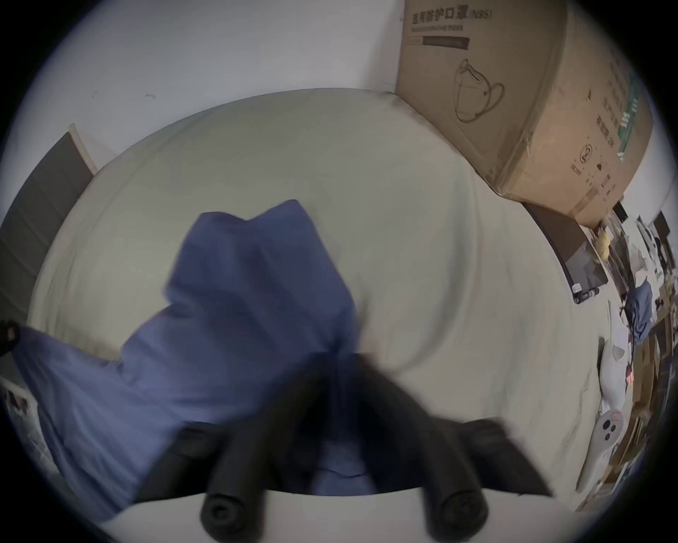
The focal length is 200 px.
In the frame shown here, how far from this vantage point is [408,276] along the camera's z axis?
0.459ft

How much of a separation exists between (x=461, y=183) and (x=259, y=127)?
1.115ft

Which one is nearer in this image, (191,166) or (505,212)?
(505,212)

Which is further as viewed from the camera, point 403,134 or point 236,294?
point 403,134

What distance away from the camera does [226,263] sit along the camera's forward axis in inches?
5.34

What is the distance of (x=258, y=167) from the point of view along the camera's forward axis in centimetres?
20.6

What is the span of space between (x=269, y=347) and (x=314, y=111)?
1.397 ft

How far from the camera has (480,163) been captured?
0.234 metres

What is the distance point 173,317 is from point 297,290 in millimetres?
100

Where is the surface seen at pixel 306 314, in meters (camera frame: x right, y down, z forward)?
(-0.020, 0.026, 0.123)

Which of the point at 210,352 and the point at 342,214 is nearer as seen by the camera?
the point at 210,352

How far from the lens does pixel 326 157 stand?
0.713 feet

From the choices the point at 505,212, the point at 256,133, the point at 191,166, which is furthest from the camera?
the point at 256,133

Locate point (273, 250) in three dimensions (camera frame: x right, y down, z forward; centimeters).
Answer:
(-4.8, -1.6, 14.4)

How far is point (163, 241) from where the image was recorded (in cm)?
15.1

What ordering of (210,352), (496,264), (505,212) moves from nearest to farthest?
(210,352), (496,264), (505,212)

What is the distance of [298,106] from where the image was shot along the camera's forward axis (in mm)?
350

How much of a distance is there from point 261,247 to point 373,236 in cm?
8.8

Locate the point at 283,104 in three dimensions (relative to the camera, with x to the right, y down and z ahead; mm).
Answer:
(-136, -412, 369)

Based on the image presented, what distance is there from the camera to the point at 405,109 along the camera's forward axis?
381 mm

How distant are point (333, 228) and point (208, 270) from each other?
10.6 cm

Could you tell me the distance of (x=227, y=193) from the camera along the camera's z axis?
183 millimetres
